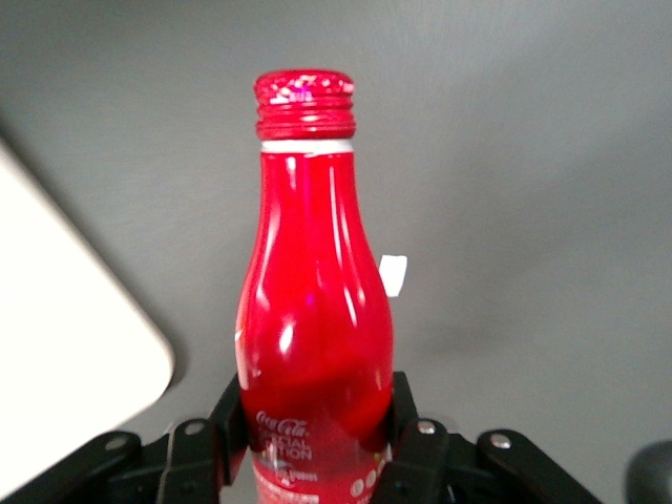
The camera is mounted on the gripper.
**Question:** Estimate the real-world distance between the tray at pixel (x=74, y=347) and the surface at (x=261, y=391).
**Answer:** ~255 mm

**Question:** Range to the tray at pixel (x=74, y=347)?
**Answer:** ~295 mm

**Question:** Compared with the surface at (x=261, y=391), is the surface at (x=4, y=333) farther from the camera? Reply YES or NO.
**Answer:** YES

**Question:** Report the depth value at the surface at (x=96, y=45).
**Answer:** ~252 mm

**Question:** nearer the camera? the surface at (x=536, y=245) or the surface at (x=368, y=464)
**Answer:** the surface at (x=368, y=464)

